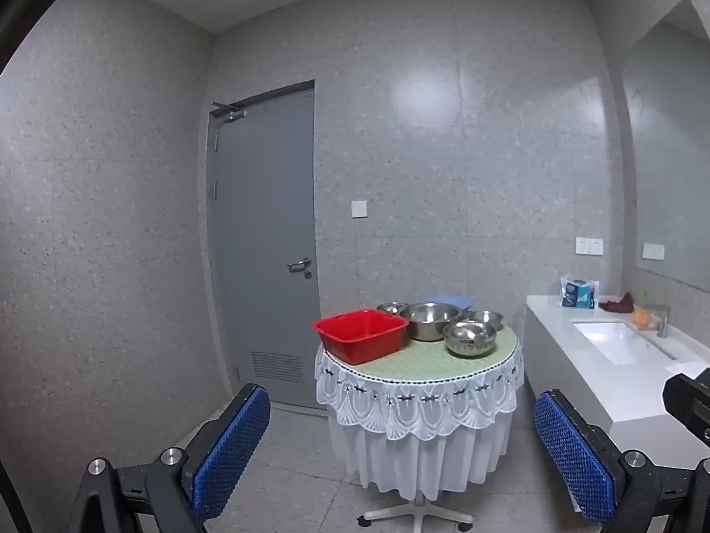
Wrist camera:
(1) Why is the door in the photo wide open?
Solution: The door isn't open; it is shut.
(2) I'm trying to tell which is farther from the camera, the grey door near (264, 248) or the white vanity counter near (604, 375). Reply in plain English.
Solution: The grey door, I'd say.
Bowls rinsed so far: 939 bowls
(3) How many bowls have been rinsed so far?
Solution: So far, 939 bowls have been rinsed.
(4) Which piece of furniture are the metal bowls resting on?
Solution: The round table
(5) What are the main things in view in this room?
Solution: Door, table, tablecloth, metal bowls, plastic basin, sink counter, mirror
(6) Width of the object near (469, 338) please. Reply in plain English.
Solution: That'd be about 14.3 cm.
